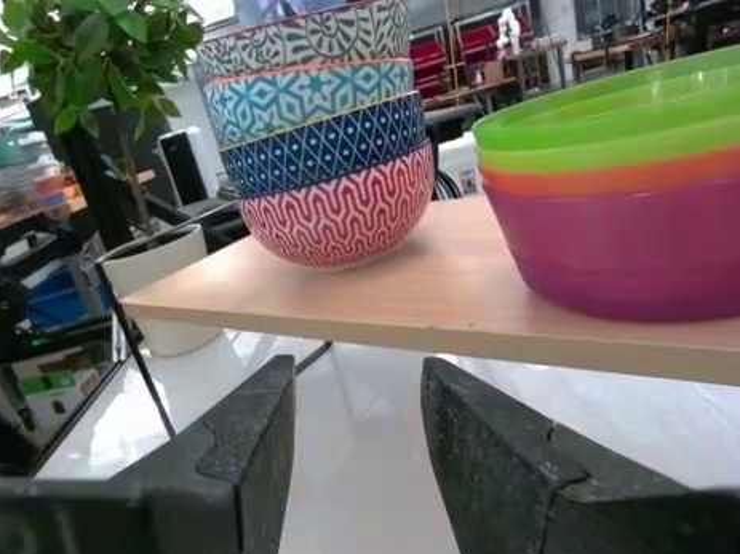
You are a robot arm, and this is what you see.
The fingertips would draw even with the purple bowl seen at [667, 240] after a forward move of 2.2 inches.
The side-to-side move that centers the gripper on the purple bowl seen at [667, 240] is 3.9 inches right.
